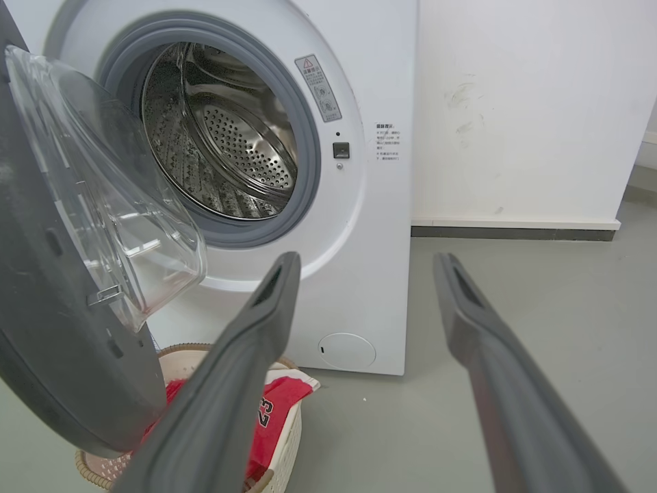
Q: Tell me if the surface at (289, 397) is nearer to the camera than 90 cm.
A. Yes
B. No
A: A.
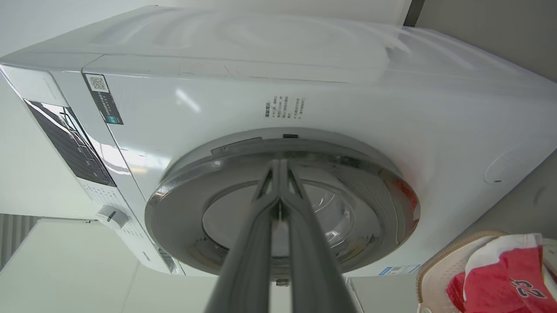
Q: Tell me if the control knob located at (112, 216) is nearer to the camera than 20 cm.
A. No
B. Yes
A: A.
